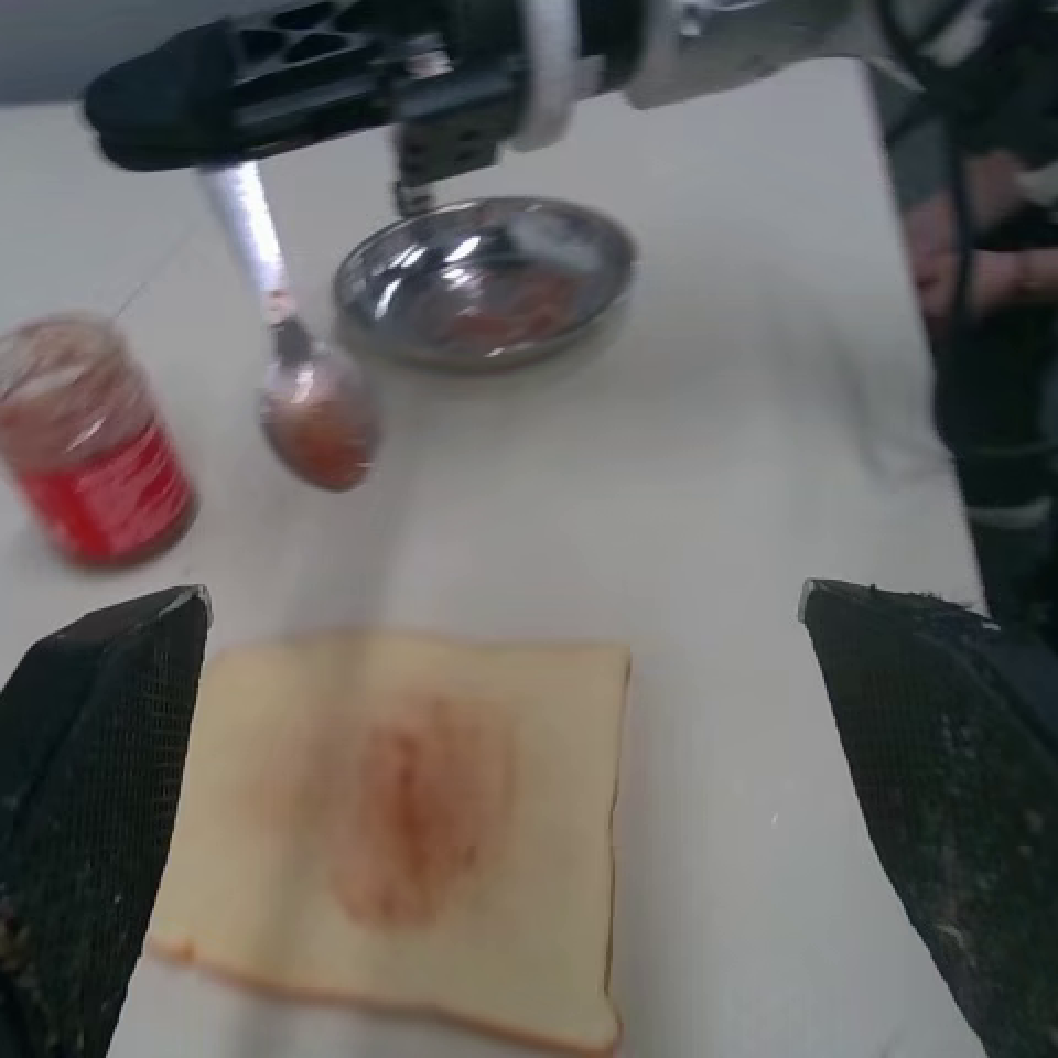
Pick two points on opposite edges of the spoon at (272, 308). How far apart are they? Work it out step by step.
Physical span ~ 8.7 cm
Endpoints: (213, 170), (350, 488)
Span in pixels = sqrt((350 - 213)**2 + (488 - 170)**2) = 346 px
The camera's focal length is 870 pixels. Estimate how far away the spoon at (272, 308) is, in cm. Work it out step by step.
Depth = focal length * physical span / span in pixels = 870 * 8.7 / 346 = 21.9 cm
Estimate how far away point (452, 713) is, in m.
0.252
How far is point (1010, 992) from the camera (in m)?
0.066
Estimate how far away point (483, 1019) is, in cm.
19.6
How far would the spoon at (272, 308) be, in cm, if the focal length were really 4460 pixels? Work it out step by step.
Depth = focal length * physical span / span in pixels = 4460 * 8.7 / 346 = 112.1 cm
